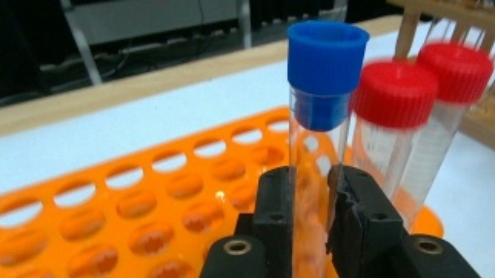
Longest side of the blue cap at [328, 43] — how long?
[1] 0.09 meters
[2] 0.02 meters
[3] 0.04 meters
[2]
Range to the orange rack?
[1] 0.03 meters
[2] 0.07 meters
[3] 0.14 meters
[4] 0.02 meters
[3]
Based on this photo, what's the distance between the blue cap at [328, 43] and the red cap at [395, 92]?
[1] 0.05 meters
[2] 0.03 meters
[2]
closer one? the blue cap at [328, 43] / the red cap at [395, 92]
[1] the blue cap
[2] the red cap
[1]
